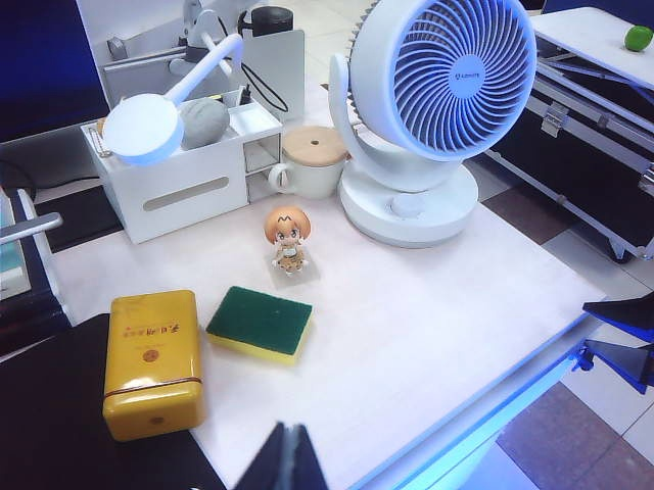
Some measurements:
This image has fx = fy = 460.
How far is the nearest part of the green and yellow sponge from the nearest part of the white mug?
192 millimeters
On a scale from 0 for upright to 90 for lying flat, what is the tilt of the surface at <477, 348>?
90°
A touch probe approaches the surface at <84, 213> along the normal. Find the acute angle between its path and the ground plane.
90°
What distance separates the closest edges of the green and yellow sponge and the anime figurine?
48 millimeters
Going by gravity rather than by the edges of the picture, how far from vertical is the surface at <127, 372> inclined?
88°
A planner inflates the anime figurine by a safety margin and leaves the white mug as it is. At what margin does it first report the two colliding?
124 millimeters
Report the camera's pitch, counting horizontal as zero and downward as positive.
44°
